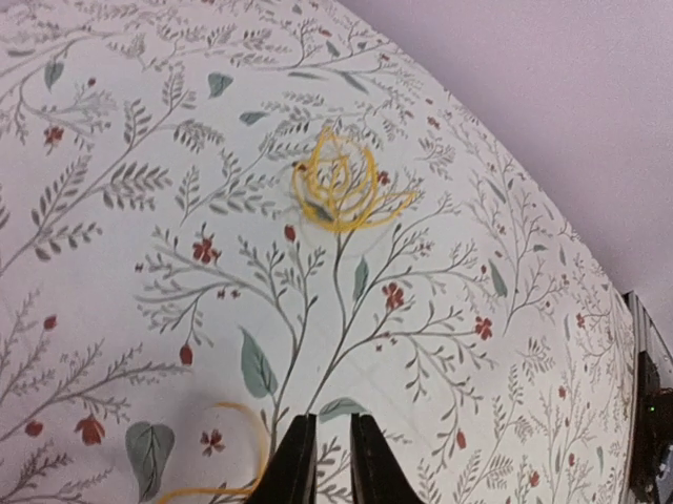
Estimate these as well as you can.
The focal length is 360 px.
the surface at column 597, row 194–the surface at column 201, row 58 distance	500mm.
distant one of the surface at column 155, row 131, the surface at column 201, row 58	The surface at column 201, row 58.
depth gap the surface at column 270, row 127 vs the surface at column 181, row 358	89mm.
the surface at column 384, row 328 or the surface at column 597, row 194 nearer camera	The surface at column 384, row 328.
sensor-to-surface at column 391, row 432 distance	160mm.
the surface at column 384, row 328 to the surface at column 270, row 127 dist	145mm.
